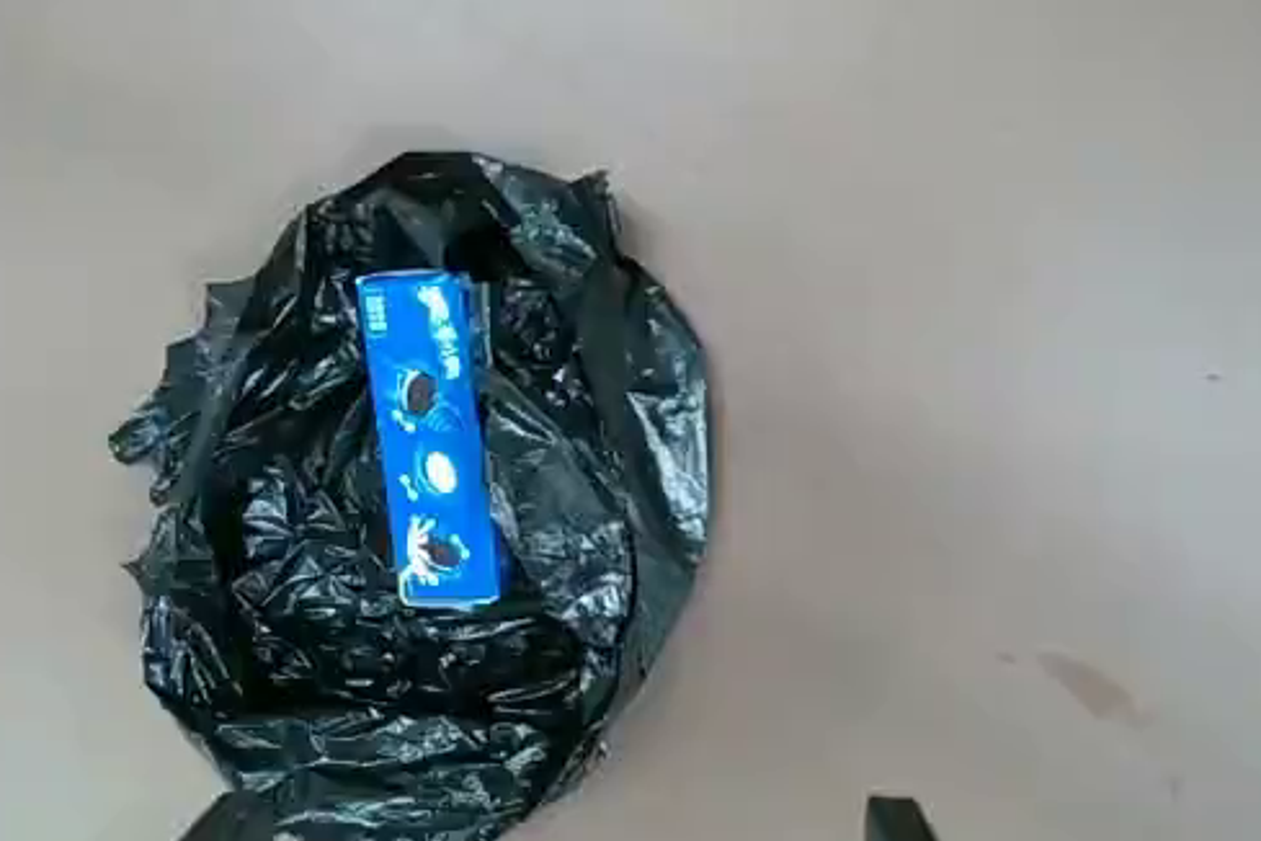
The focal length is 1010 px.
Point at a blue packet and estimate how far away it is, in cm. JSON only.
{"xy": [413, 310], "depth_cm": 49.2}
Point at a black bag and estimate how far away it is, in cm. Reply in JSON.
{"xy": [403, 731], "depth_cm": 57.4}
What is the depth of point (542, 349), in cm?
46.4
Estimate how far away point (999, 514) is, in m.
0.569
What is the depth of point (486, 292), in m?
0.436
